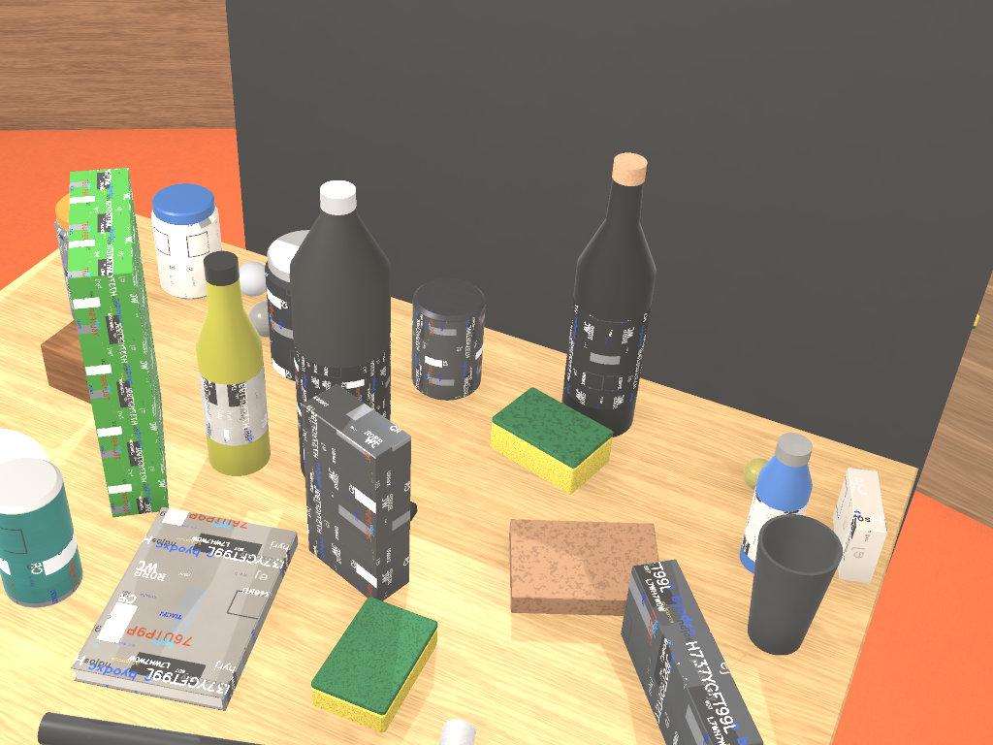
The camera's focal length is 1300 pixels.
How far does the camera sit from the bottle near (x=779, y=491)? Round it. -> Around 113 cm.
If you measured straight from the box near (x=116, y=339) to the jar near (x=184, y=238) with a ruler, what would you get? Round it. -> Around 36 cm.
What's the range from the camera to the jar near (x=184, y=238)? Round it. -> Around 142 cm.
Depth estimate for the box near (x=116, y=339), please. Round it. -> Around 109 cm.
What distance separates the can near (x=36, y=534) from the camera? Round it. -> Around 107 cm.
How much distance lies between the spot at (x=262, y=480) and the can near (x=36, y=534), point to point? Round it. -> Around 25 cm.
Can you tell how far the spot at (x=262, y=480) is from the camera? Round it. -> Around 126 cm.
